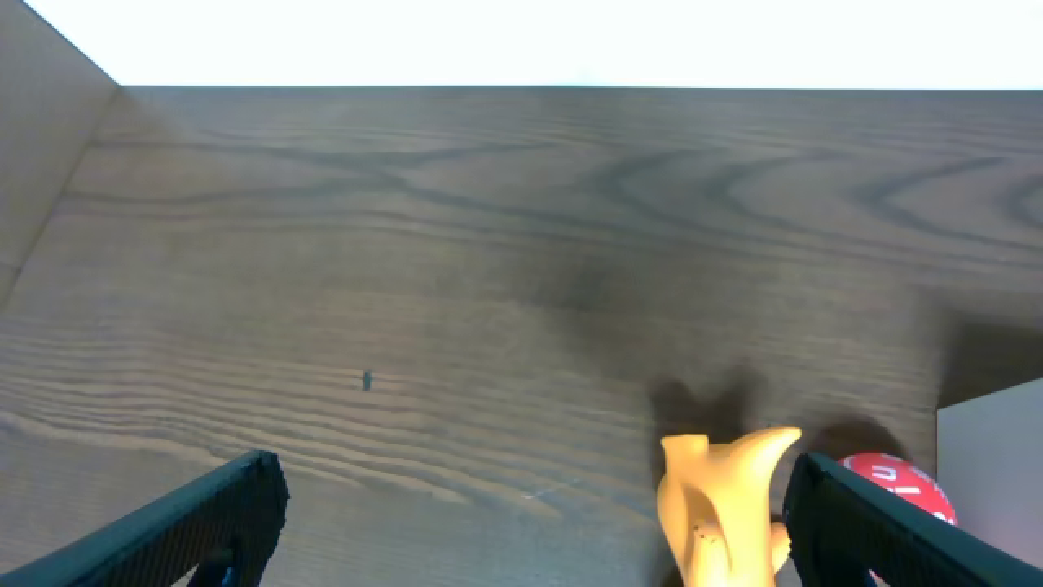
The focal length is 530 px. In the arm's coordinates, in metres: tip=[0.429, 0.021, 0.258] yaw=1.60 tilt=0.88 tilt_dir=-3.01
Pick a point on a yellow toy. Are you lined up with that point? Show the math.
Yellow toy: pixel (727, 499)
Going straight down, the gripper lands at: (573, 516)
Error right in the picture ≈ 0.081 m
Error up in the picture ≈ 0.007 m
Picture right, in the arm's axes = (cos(yaw), sin(yaw)) = (cos(1.60), sin(1.60)) = (-0.029, 1.000)
Picture up, in the arm's axes = (-sin(yaw), cos(yaw)) = (-1.000, -0.029)
Move = error right * picture right + error up * picture up = 0.081 * (-0.029, 1.000) + 0.007 * (-1.000, -0.029) = (-0.009, 0.081) m
New position = tip + move = (0.429, 0.021) + (-0.009, 0.081) = (0.420, 0.102) m
Distance to move = sqrt((-0.009)^2 + 0.081^2) = 0.081 m
Lined up (within 0.02 m)? 0.081 >= 0.02, so no
